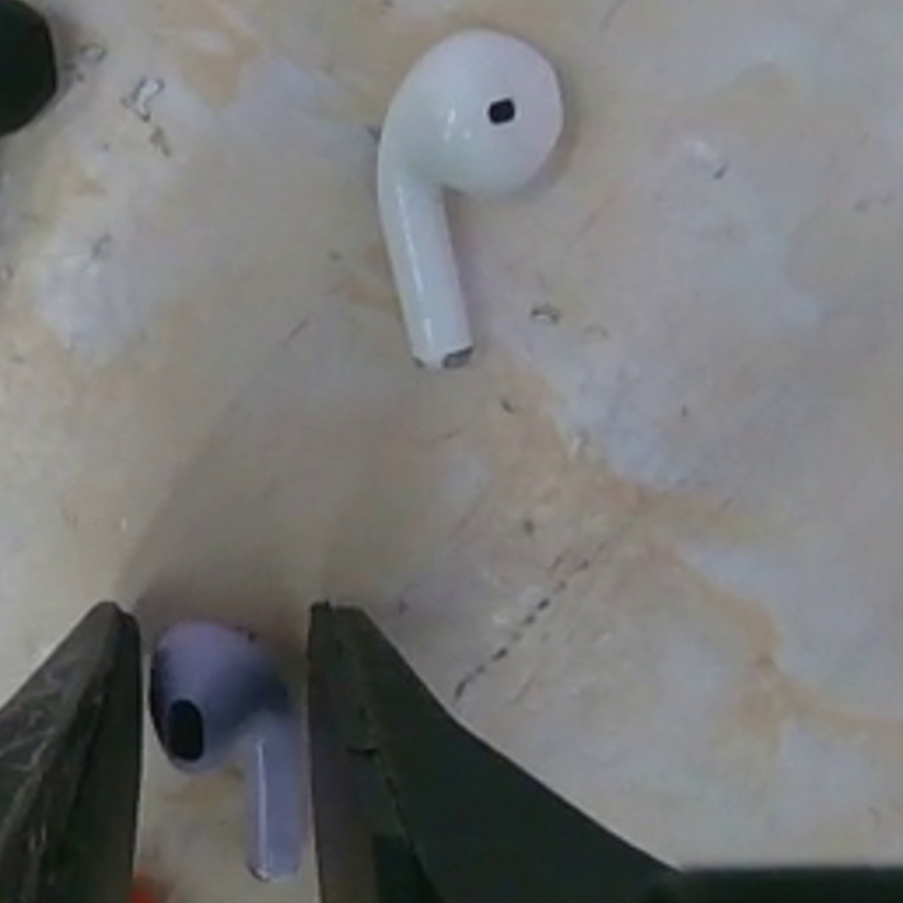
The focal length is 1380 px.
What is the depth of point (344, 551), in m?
0.149
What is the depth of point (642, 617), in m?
0.150
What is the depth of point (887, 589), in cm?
14.9
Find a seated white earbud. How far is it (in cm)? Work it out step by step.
Pixel: (470, 124)
Opposite edges: (399, 302), (509, 37)
Size in the image = sqrt((509 - 399)^2 + (302 - 37)^2) = 287 px
True size ≈ 2.8 cm
Depth = focal length * true size / size in the image = 1380 * 2.8 / 287 = 13.5 cm
